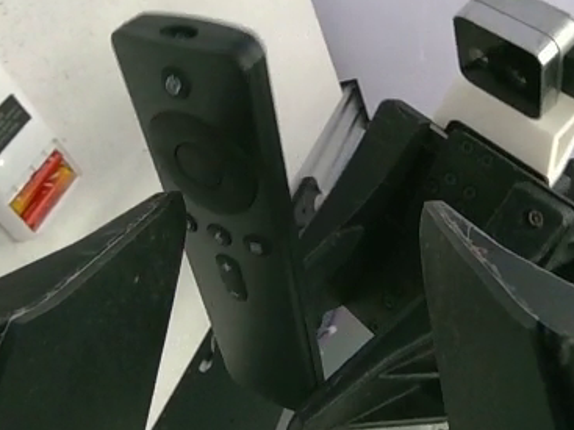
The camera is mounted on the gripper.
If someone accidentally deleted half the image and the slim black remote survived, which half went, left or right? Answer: right
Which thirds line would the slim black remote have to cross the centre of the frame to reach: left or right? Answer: right
